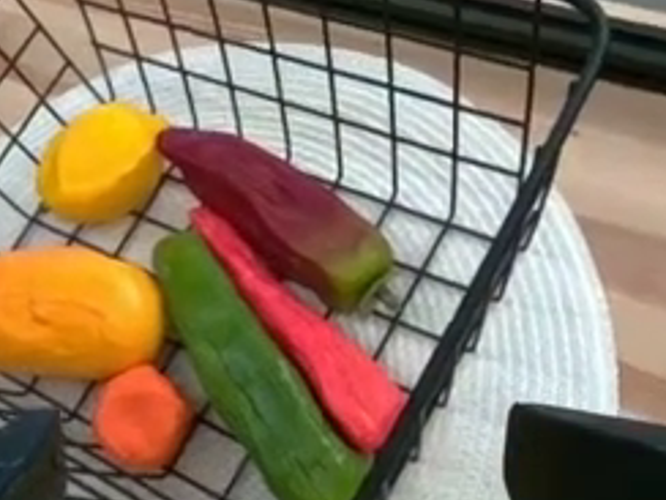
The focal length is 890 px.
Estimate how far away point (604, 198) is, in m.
0.384
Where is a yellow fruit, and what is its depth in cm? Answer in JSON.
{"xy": [102, 168], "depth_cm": 42.6}
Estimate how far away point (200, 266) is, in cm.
38.6
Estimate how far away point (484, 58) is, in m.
0.432
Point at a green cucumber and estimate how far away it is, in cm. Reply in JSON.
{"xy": [249, 375], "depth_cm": 35.3}
